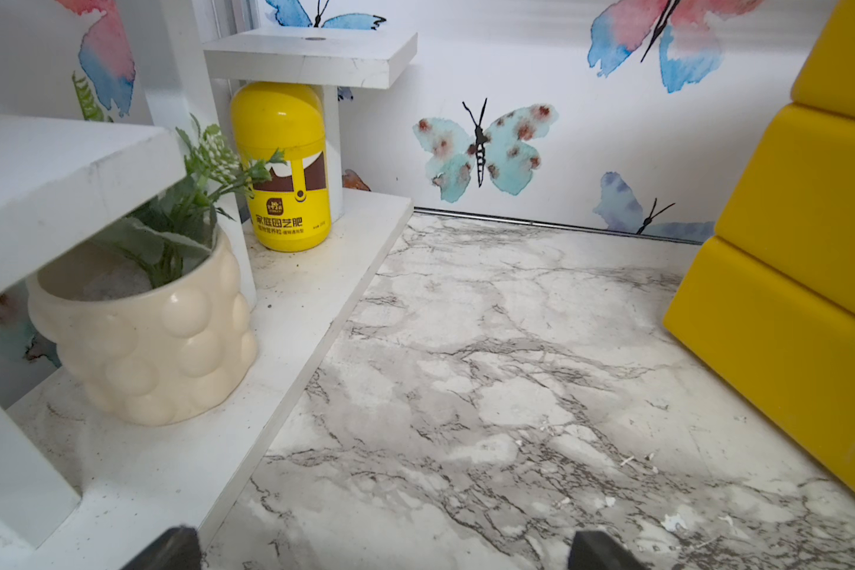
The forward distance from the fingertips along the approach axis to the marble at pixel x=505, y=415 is fourteen centimetres.
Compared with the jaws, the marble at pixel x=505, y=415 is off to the right.
